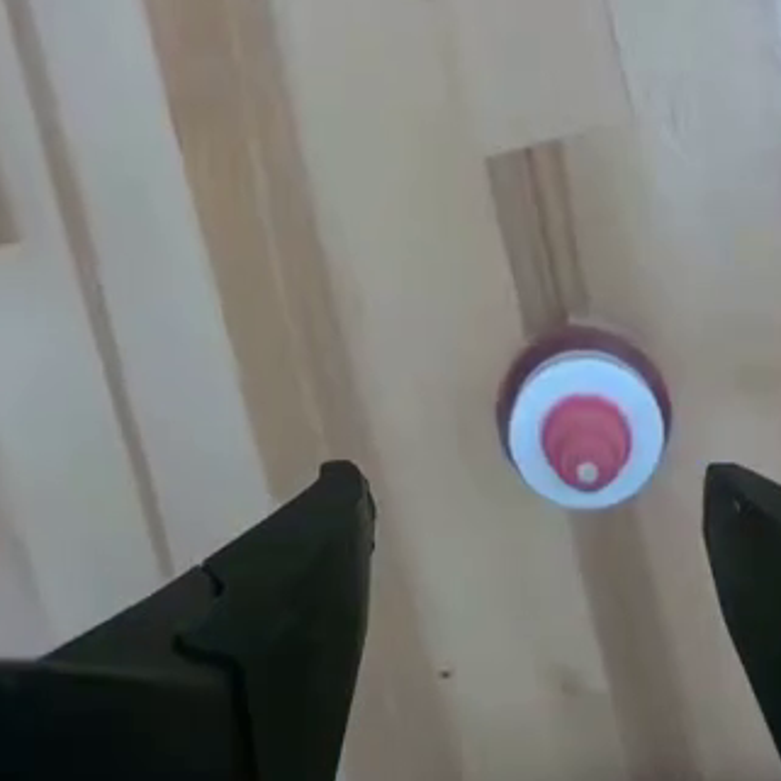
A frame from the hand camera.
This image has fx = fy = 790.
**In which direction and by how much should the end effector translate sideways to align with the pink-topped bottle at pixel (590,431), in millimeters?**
Right 11 mm

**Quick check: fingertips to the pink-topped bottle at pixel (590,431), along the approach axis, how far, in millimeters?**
28 mm

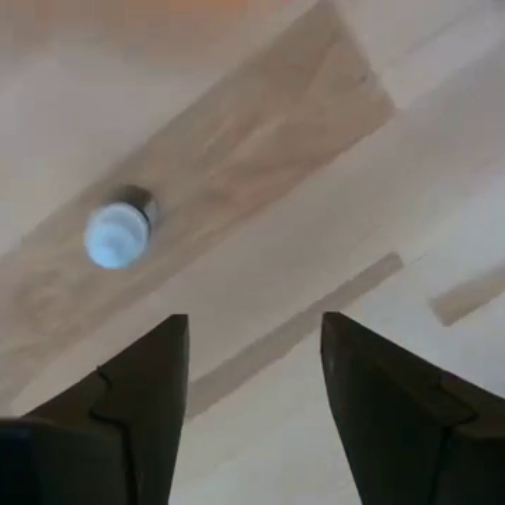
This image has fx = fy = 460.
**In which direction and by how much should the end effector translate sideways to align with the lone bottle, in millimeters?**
Left 40 mm

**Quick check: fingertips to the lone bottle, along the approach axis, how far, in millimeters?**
34 mm

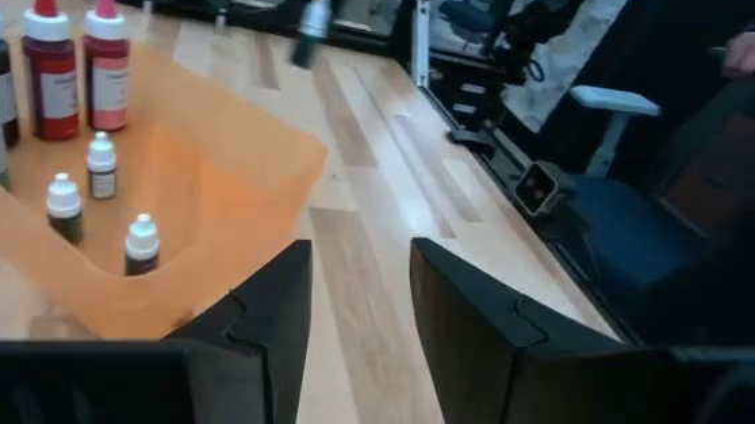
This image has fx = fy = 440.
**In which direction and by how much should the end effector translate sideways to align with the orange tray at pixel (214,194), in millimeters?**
Left 101 mm

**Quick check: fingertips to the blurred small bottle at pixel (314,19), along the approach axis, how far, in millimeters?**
226 mm

